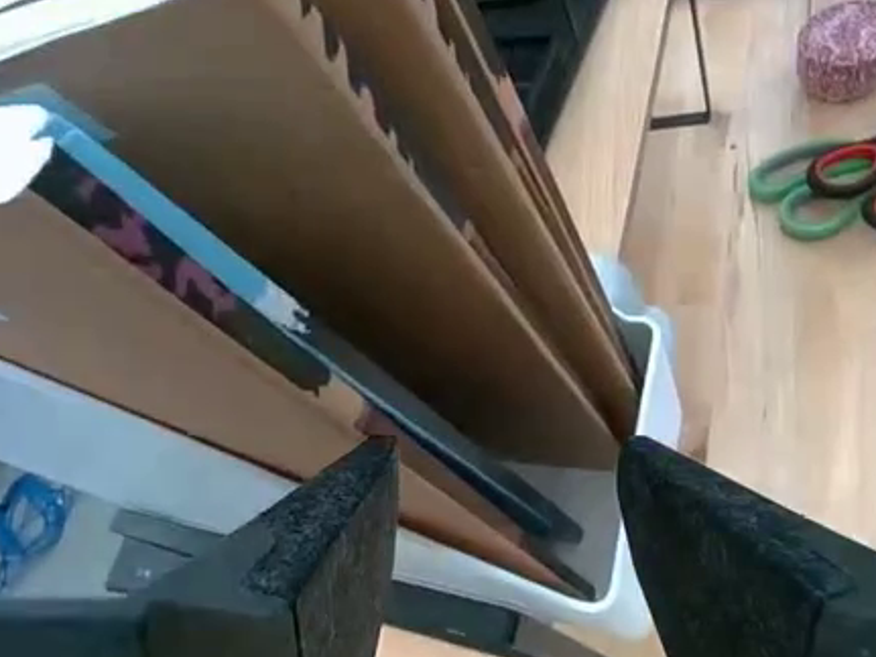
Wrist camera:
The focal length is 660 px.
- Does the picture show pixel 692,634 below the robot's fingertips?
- Yes.
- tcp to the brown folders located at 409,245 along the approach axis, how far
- Approximately 0.020 m.
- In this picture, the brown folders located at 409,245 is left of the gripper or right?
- Left.
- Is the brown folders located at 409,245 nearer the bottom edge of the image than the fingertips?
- No.
